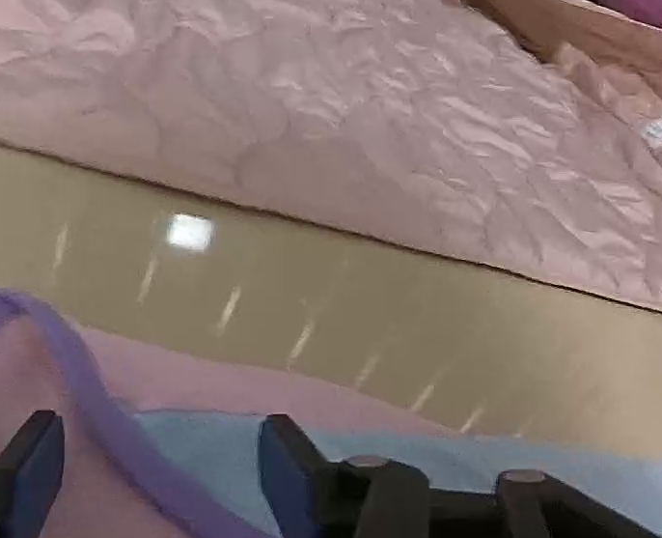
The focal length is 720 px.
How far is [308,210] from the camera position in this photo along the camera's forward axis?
29.2 centimetres

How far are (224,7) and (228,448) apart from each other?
0.322 meters

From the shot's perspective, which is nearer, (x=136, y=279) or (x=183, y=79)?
(x=136, y=279)

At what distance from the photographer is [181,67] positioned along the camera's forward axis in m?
0.327

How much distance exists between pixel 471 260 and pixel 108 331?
174mm

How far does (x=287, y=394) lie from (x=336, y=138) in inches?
6.66

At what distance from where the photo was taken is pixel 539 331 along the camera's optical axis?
0.307 meters

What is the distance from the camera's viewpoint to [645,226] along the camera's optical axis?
455 mm

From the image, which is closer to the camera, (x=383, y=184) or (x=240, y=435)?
(x=240, y=435)

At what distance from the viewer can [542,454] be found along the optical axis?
0.706 feet

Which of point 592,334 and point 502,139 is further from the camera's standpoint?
point 502,139

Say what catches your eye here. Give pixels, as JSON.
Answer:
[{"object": "small garment", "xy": [623, 491]}]

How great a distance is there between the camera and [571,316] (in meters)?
0.331

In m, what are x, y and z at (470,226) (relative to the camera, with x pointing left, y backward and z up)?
(-0.066, -0.336, 0.019)

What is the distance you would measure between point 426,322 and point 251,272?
7.1 centimetres

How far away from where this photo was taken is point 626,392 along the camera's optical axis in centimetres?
30.4

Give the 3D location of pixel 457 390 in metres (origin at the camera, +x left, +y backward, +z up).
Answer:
(-0.046, -0.255, -0.043)

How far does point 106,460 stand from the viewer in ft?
0.544
